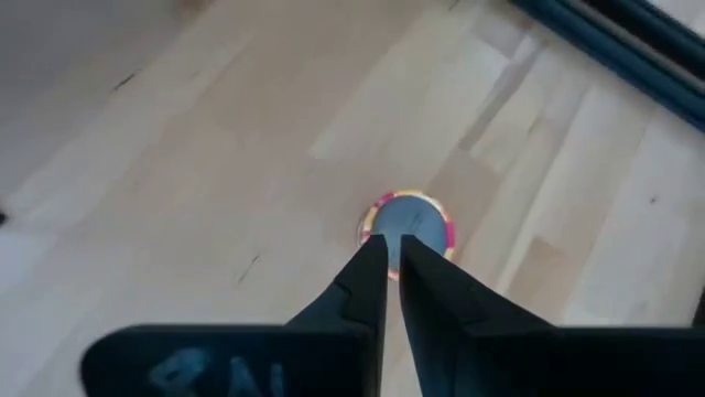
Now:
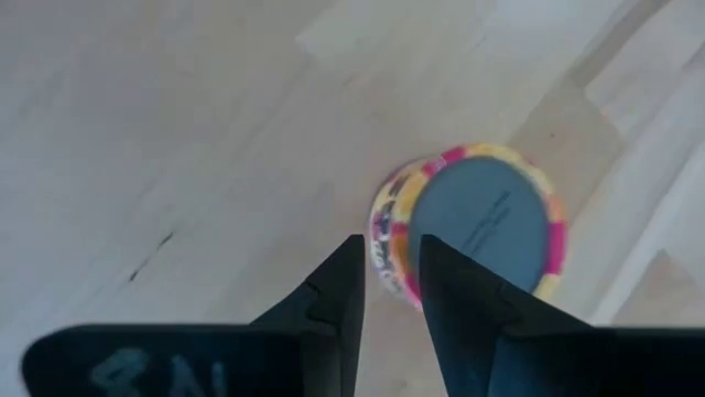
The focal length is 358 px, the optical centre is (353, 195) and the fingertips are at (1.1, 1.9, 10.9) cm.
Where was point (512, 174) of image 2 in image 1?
[421, 202]
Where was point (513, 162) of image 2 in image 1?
[420, 196]
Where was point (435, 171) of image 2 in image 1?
[380, 205]
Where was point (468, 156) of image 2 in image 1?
[395, 195]
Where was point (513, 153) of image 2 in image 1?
[420, 191]
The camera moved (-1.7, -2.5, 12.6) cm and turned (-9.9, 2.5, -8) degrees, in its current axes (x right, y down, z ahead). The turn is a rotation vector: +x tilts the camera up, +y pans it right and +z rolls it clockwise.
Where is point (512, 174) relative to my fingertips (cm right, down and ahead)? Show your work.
Match in image 1: (421, 202)
Lens distortion: small
Without the rotation = (421, 202) rotated by (9.9, -2.5, 8) degrees = (408, 148)
Shift in x = 408 - 512 = -104 px
Pixels from centre = 408 - 353 = 55 px
Depth = (focal length · move right - pixels from centre · move ahead) / shift = (358 · (-1.7) - 55 · 12.6) / (-104) = (-608.6 - 693) / (-104) = -1301.6 / (-104) = 12.5 cm
Right of the camera = (x - centre x) · depth / focal length = (512 - 353) · 12.5 / 358 = 5.6 cm
Down from the camera = (y - centre y) · depth / focal length = (174 - 195) · 12.5 / 358 = -0.7 cm
Offset = (right, down, depth) - fingertips = (5.6, -0.7, 12.5) - (1.1, 1.9, 10.9) = (4.5, -2.6, 1.6) cm
Between the fingers? no
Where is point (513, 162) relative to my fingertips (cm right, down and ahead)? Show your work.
Match in image 1: (420, 196)
Lens distortion: small
Without the rotation = (420, 196) rotated by (9.9, -2.5, 8) degrees = (408, 142)
Shift in x = 408 - 513 = -105 px
Pixels from centre = 408 - 353 = 55 px
Depth = (focal length · move right - pixels from centre · move ahead) / shift = (358 · (-1.7) - 55 · 12.6) / (-105) = (-608.6 - 693) / (-105) = -1301.6 / (-105) = 12.4 cm
Right of the camera = (x - centre x) · depth / focal length = (513 - 353) · 12.4 / 358 = 5.5 cm
Down from the camera = (y - centre y) · depth / focal length = (162 - 195) · 12.4 / 358 = -1.1 cm
Offset = (right, down, depth) - fingertips = (5.5, -1.1, 12.4) - (1.1, 1.9, 10.9) = (4.4, -3.0, 1.5) cm
Between the fingers? no
